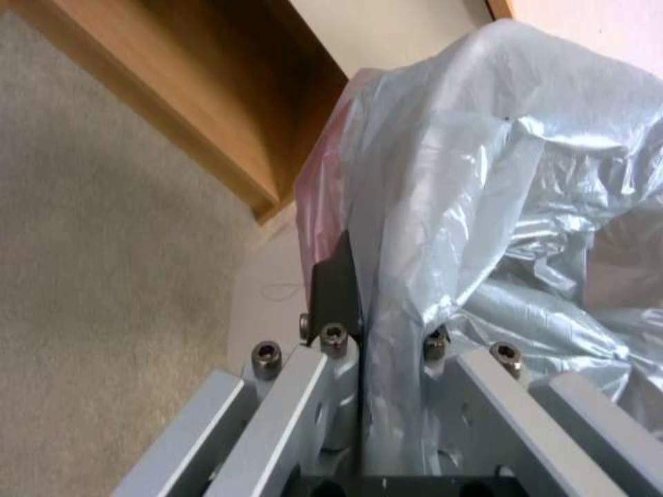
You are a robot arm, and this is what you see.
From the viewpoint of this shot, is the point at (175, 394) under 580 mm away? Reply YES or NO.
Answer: YES
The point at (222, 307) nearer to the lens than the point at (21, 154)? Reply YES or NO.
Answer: NO
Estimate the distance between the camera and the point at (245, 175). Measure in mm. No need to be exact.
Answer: 518
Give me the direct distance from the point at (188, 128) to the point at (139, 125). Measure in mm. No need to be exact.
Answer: 70
